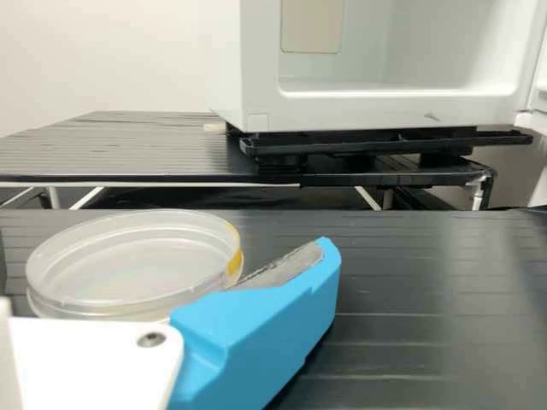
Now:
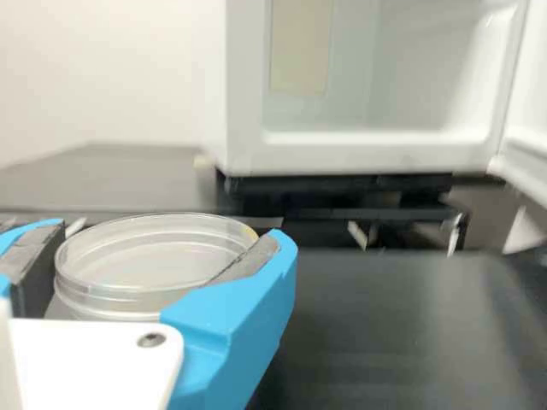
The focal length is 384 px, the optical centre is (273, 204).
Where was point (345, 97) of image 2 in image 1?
[361, 55]
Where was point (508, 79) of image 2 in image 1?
[537, 27]
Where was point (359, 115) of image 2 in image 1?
[375, 74]
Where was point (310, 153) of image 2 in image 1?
[328, 109]
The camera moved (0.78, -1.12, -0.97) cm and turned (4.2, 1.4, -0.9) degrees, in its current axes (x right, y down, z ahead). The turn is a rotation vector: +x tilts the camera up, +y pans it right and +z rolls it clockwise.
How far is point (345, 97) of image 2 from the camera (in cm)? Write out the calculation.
Match in image 1: (361, 55)
Lens distortion: small
With the camera's turn undone = (361, 55) rotated by (-4.2, -1.4, 0.9) degrees = (351, 89)
Parallax in y = 89 - 97 = -8 px, too small to triangulate
Depth by eye ~ 67.5 cm
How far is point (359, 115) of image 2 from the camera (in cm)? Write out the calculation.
Match in image 1: (375, 74)
Lens distortion: small
With the camera's turn undone = (375, 74) rotated by (-4.2, -1.4, 0.9) degrees = (365, 107)
Parallax in y = 107 - 115 = -8 px, too small to triangulate
Depth by eye ~ 68.8 cm
